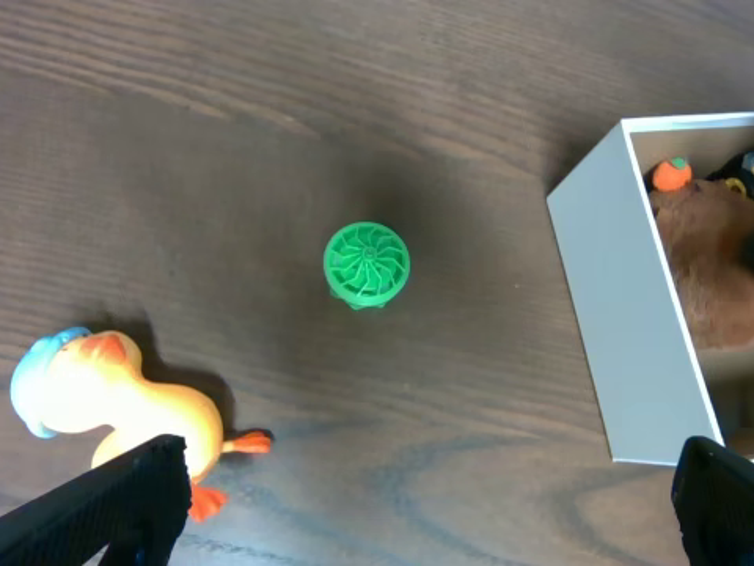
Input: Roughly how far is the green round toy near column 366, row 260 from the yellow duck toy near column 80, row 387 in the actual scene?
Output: about 15.6 cm
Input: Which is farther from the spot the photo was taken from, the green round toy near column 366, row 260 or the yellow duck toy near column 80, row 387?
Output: the green round toy
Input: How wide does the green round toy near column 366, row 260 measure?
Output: about 5.1 cm
